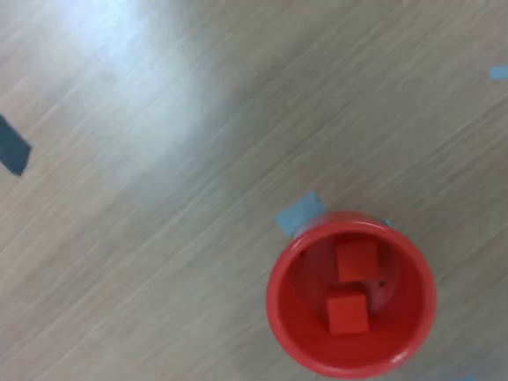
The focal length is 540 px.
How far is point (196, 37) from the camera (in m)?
0.346
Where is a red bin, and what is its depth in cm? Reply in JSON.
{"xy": [352, 353], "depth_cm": 33.6}
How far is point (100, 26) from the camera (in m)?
0.347
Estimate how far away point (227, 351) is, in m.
0.392
